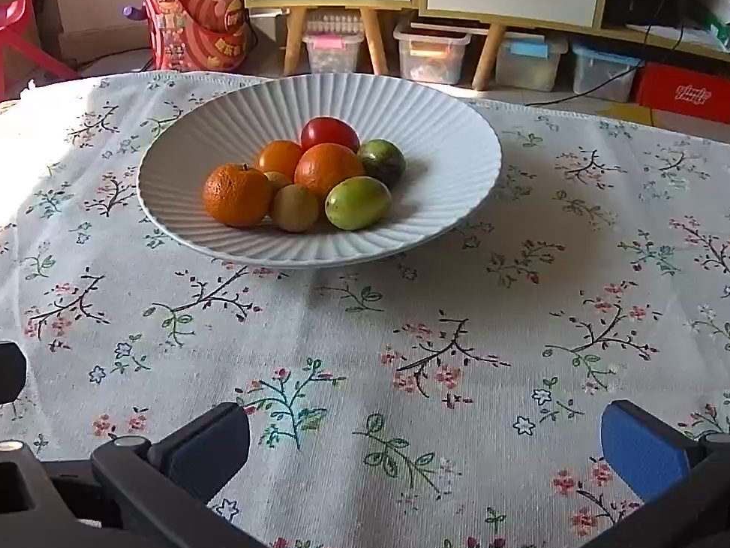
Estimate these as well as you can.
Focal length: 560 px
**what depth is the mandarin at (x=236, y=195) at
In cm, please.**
Somewhere near 26.3 centimeters.

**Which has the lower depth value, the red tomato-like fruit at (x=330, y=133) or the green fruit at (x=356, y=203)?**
It looks like the green fruit is nearer.

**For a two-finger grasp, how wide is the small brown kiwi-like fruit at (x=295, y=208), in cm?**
About 2.5 centimeters across.

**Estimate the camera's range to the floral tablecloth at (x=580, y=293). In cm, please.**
Close to 28.9 centimeters.

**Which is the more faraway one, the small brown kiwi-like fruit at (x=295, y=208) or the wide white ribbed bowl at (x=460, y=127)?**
That would be the wide white ribbed bowl.

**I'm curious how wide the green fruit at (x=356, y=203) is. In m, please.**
Something like 0.034 meters.

